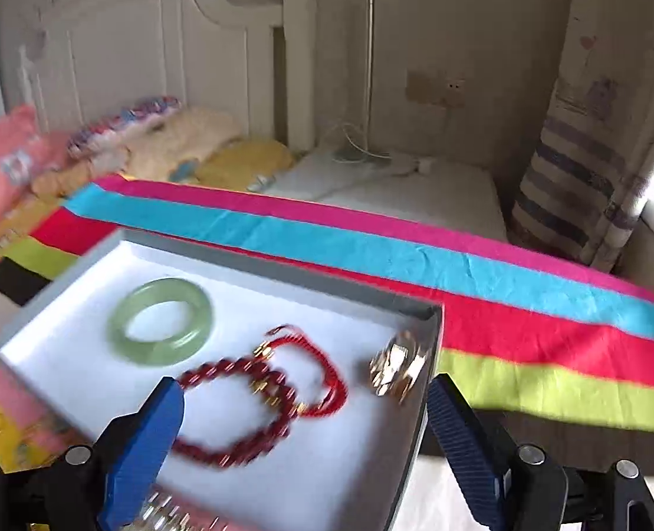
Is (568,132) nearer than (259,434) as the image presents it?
No

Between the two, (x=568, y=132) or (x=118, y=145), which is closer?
(x=568, y=132)

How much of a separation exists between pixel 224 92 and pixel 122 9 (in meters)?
0.564

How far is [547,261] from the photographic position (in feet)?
1.109

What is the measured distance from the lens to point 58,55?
3.497 ft

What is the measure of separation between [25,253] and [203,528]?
384 mm

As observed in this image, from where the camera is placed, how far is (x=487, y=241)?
1.187ft

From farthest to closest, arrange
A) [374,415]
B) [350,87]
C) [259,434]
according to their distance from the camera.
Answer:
[350,87], [374,415], [259,434]

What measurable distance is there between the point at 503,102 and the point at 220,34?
841 mm

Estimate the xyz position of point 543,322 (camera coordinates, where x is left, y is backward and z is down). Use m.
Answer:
(-0.185, -0.267, 0.045)

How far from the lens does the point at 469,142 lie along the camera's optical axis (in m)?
0.935

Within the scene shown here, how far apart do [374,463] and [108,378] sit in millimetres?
179

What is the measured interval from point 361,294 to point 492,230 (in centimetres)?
54.1

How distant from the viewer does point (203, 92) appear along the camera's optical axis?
3.413 ft

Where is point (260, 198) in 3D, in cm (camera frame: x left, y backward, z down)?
(7.8, -42.1, -8.0)

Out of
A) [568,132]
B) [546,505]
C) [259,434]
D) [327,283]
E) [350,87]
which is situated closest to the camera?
[546,505]

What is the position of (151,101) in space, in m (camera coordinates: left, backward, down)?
(0.515, -0.920, -0.504)

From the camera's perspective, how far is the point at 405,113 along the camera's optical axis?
0.949m

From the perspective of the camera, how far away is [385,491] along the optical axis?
15.8cm

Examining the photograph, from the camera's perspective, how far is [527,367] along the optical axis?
229mm

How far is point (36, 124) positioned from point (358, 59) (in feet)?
3.563

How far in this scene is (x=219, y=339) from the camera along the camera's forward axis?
0.240 metres
